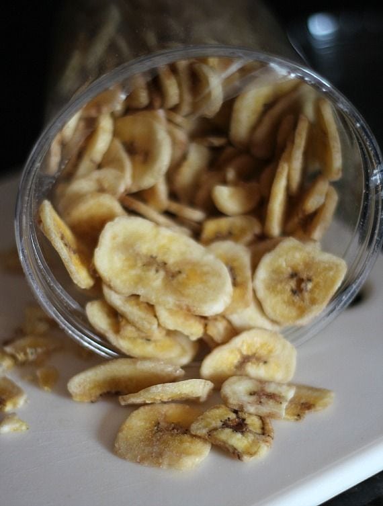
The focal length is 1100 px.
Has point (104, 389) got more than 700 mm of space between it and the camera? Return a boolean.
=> false
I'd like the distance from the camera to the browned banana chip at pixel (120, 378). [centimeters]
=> 31.9 cm
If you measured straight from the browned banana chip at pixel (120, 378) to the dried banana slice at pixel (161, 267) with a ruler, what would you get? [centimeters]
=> 3.5 cm
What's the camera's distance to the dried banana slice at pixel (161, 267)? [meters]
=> 0.327 m
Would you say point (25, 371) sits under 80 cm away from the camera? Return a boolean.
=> true
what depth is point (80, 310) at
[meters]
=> 0.341 m
